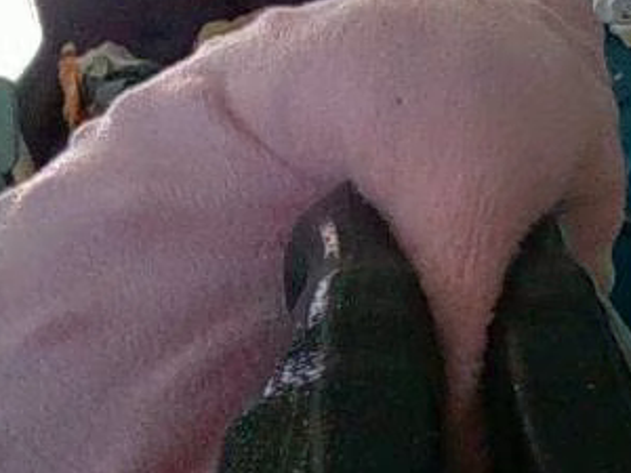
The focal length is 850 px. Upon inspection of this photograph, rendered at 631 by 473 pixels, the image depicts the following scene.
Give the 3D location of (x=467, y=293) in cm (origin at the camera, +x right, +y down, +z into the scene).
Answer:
(1.3, 0.5, 7.1)

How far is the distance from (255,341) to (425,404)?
0.041 meters

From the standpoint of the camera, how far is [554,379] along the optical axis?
6.3 centimetres

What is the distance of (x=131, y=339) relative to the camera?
10.4 centimetres

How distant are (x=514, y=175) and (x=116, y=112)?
0.227ft

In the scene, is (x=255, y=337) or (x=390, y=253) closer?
(x=390, y=253)

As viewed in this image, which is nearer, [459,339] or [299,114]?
[459,339]

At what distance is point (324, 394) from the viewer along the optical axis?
6.2 centimetres

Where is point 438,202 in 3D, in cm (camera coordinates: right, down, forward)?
(1.1, -0.3, 7.7)

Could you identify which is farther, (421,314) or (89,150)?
(89,150)

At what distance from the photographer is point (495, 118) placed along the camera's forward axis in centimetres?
8.2

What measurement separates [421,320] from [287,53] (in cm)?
5.0

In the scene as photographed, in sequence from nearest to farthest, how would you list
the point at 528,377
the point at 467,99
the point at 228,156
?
the point at 528,377 → the point at 467,99 → the point at 228,156

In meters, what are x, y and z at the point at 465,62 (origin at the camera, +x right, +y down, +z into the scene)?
(0.016, -0.018, 0.088)

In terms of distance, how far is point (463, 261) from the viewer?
2.85 inches

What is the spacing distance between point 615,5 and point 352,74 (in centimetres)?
77.5

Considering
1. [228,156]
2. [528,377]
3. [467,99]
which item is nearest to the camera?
[528,377]

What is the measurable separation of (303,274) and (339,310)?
14 millimetres

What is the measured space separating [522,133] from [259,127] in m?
0.039

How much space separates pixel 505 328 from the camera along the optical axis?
0.220 ft

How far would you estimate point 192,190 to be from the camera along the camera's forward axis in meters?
0.113

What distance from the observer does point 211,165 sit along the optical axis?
4.44 inches

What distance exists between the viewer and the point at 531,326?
6.6cm
